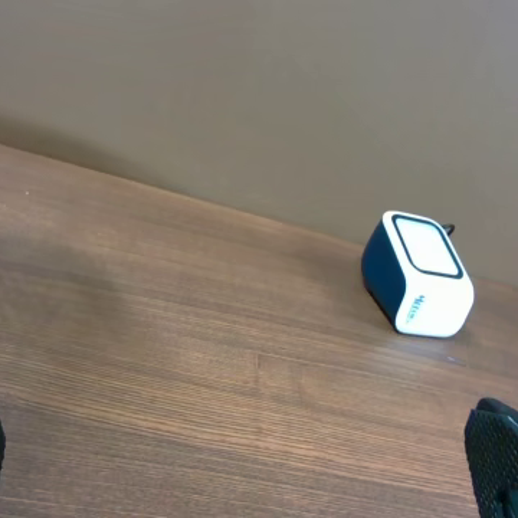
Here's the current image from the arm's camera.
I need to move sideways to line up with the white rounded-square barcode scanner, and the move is 17.9 cm to the right.
